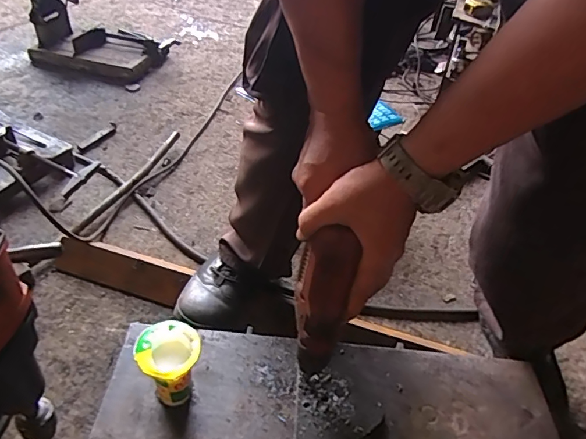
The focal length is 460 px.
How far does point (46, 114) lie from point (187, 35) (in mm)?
719

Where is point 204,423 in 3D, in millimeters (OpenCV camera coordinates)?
(-108, 241, 572)

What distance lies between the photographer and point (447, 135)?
14.49 inches

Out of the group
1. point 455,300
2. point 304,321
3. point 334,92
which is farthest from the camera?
point 455,300

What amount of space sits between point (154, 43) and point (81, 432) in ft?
4.164

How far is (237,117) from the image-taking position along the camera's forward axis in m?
1.429

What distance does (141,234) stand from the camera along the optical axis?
1.038 m

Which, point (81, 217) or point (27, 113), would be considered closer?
point (81, 217)

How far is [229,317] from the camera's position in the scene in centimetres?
79.2

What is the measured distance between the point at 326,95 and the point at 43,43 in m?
1.534

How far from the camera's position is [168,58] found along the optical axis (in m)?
1.633

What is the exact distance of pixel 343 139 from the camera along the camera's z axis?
0.438 metres

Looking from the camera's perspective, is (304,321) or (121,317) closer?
(304,321)

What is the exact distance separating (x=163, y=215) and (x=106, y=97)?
0.593m

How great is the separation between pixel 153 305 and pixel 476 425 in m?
0.589

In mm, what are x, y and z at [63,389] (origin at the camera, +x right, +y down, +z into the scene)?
(-384, 280, 773)

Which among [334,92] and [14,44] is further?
[14,44]

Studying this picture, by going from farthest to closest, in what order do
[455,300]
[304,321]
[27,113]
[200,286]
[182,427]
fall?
[27,113]
[455,300]
[200,286]
[182,427]
[304,321]

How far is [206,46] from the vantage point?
1.749 meters

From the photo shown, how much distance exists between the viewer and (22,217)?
1037mm

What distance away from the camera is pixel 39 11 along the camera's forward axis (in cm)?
143.3

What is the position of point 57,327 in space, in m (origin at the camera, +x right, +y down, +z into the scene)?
(-0.437, 0.199, 0.850)

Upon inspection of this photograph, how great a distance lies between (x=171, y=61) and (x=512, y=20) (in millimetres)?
1486
